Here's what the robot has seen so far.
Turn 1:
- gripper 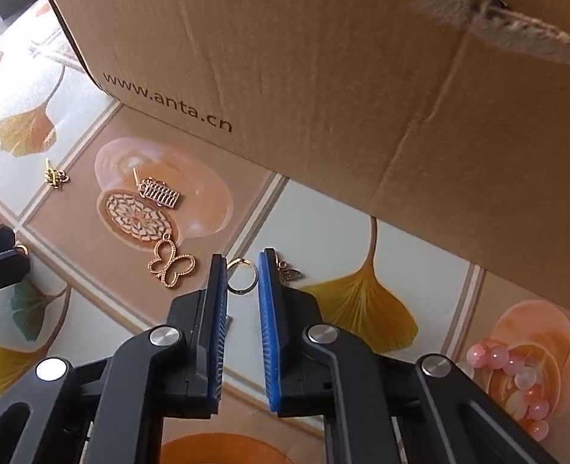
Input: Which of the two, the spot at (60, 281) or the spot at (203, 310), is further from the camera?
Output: the spot at (60, 281)
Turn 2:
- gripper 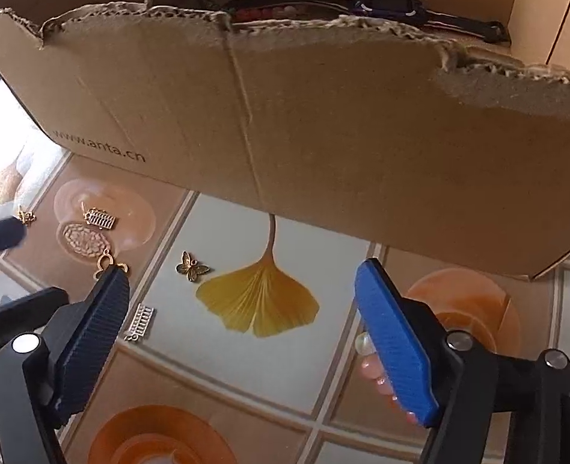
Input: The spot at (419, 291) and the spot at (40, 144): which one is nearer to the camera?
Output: the spot at (419, 291)
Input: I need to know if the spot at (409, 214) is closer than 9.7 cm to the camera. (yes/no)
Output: no
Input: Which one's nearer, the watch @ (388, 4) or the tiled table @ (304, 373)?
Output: the tiled table
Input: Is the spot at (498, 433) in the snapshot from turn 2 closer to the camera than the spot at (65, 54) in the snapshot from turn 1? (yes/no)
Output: yes
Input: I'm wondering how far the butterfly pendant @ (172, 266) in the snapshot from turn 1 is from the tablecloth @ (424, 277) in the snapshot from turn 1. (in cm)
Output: 10.4 cm
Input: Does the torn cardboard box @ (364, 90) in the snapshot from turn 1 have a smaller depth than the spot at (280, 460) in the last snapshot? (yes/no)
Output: yes
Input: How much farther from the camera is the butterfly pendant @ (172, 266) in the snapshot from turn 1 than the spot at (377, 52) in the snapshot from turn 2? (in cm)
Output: 7.0 cm
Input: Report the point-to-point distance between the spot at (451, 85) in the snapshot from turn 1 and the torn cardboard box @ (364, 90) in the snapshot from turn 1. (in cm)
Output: 2.5 cm
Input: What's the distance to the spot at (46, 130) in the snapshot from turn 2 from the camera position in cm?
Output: 19.1 cm
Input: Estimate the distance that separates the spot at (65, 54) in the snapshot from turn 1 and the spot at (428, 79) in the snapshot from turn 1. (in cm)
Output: 22.6 cm
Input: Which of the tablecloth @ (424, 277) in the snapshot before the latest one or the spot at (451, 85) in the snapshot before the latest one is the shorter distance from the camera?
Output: the spot at (451, 85) in the snapshot before the latest one
